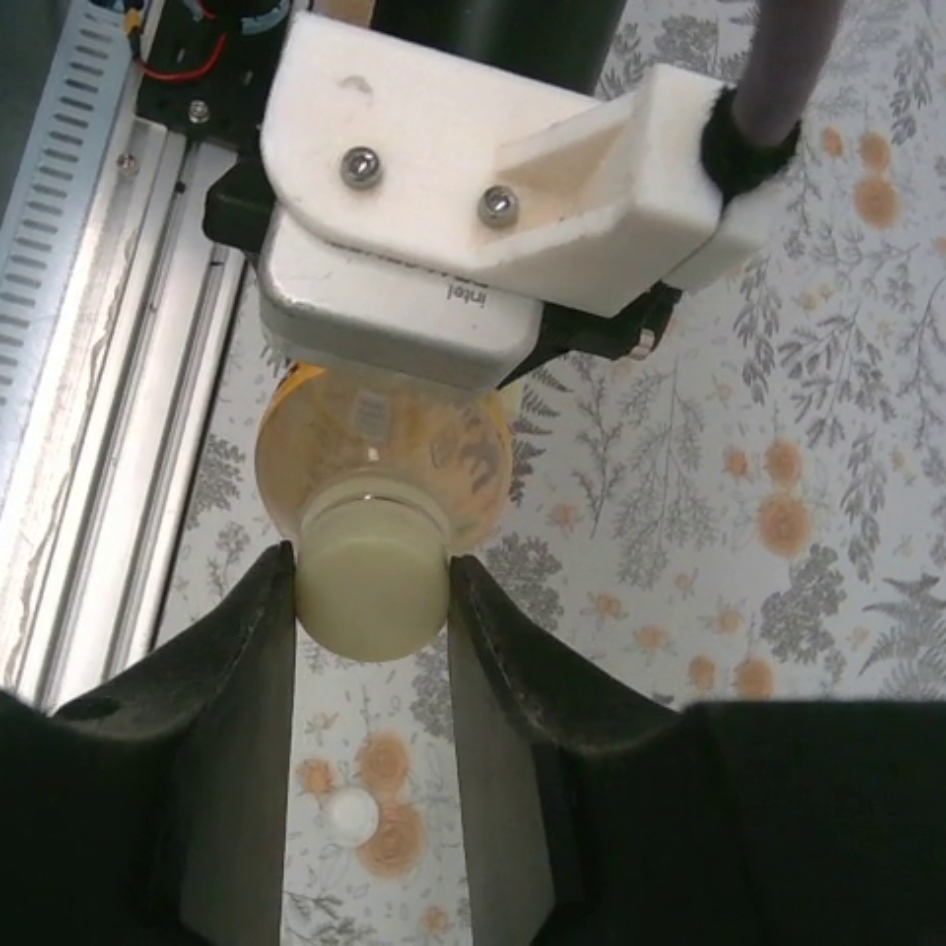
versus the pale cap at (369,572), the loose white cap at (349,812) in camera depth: farther
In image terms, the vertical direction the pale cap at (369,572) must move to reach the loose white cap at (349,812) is down.
